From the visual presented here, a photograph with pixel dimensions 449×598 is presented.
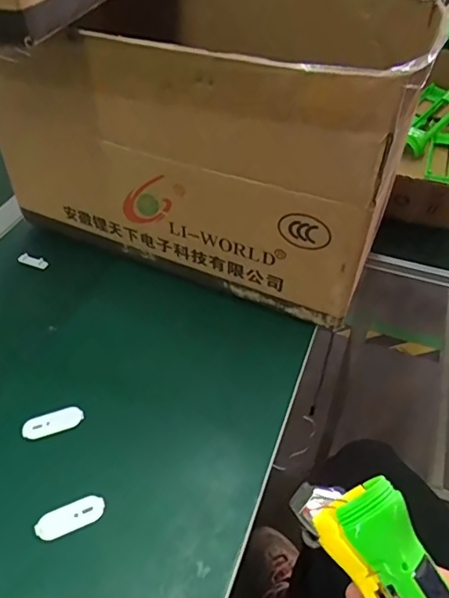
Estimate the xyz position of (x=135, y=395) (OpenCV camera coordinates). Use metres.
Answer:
(-0.082, 0.089, 0.452)

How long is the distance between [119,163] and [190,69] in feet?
0.444

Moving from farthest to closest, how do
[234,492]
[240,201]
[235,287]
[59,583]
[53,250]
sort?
[53,250] > [235,287] > [240,201] > [234,492] > [59,583]

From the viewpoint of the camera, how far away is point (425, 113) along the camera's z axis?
0.858 meters

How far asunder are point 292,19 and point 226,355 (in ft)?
1.260

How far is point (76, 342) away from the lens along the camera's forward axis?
0.491 m

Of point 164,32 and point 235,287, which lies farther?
point 164,32

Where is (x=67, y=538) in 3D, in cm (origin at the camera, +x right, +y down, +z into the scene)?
(-11.6, 17.7, 36.5)

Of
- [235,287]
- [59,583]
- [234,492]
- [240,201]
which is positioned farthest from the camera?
[235,287]

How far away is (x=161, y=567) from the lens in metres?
0.353

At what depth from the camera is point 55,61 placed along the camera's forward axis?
41.6 centimetres

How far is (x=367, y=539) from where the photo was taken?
0.275 metres

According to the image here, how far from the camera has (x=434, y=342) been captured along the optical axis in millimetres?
1466

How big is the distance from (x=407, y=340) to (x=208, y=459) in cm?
123.1

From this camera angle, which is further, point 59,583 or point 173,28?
point 173,28

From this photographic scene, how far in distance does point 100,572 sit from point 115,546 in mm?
19

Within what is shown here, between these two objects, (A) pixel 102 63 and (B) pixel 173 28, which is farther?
(B) pixel 173 28

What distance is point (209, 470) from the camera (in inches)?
16.05

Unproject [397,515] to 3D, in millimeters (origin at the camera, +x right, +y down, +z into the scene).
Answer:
(100, 125, 290)

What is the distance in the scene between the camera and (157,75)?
0.381 m

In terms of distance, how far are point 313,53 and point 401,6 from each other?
13.7 centimetres

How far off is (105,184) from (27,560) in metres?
0.341

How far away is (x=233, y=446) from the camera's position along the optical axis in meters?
0.419
